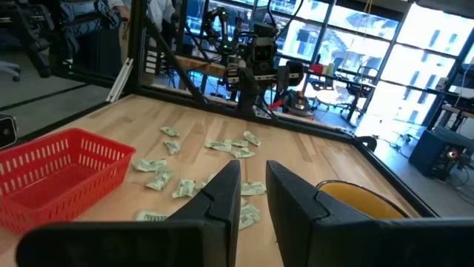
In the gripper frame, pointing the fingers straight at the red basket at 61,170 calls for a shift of 26.3 centimetres left and 11.9 centimetres down.
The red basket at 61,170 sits 35.6 centimetres from the gripper's fingertips.
